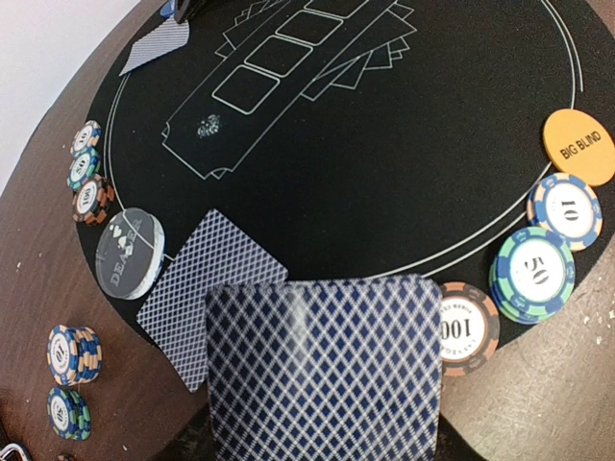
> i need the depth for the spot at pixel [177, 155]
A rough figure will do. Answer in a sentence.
The spot at pixel [177, 155] has a depth from the camera of 8 inches.
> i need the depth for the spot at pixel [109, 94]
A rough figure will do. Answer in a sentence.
The spot at pixel [109, 94] has a depth from the camera of 10 inches.
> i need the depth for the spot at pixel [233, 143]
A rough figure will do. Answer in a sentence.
The spot at pixel [233, 143] has a depth from the camera of 8 inches.
